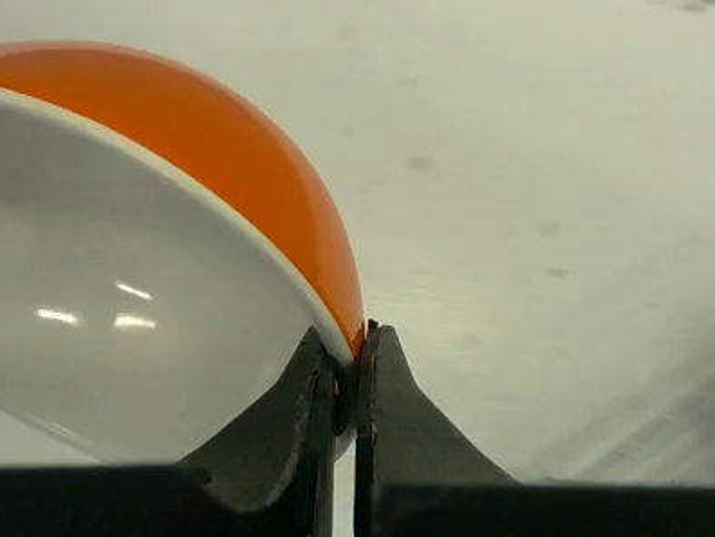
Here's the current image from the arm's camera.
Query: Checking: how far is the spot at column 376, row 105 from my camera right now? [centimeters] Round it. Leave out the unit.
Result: 38
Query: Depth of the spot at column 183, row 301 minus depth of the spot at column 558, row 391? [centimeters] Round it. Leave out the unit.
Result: -22
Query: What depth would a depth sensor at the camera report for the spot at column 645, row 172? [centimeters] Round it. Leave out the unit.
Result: 42
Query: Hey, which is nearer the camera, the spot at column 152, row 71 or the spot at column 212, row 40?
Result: spot at column 152, row 71
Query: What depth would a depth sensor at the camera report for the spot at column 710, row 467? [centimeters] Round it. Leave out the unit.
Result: 43
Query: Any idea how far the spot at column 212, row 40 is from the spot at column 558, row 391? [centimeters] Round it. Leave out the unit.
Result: 27
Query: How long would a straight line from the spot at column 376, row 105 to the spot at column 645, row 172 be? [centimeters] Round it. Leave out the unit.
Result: 17
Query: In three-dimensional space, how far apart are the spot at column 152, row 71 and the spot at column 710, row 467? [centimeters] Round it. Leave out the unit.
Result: 43
